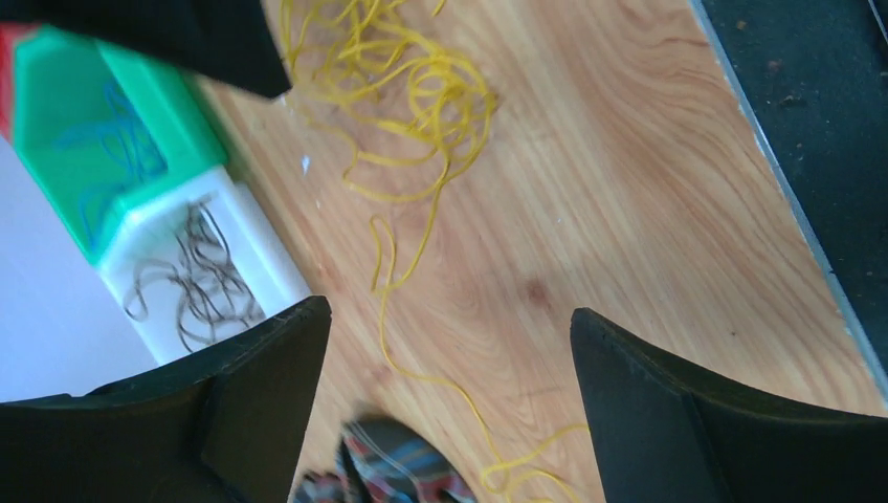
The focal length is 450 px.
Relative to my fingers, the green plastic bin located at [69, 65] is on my left.
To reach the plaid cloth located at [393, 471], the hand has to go left.
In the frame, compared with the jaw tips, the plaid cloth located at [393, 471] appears lower.
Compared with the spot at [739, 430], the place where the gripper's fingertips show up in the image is higher.
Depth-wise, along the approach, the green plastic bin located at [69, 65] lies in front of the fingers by 21.0 cm.
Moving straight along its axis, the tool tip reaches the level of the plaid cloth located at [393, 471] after 1.8 cm.
